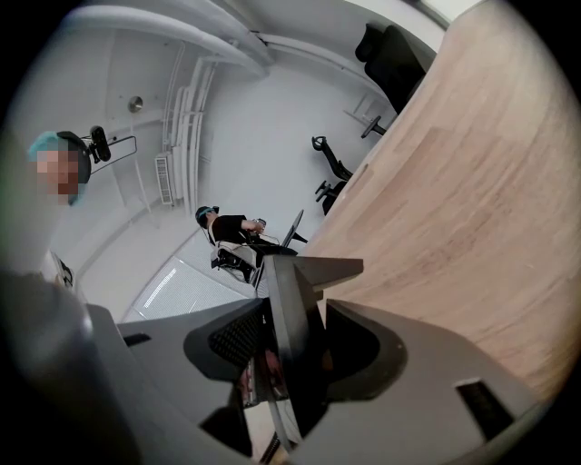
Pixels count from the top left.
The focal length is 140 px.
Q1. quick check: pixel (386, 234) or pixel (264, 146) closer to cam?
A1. pixel (386, 234)

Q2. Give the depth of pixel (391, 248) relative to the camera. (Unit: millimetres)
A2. 142 mm

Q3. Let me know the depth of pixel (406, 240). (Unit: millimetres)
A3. 125 mm

